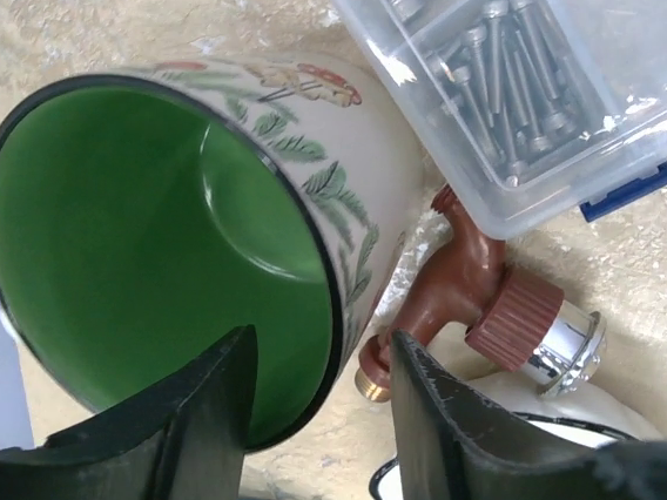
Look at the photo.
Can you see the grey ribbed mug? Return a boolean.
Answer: False
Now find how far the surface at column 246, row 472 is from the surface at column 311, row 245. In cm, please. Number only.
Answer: 16.9
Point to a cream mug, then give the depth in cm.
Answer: column 161, row 229, 19.1 cm
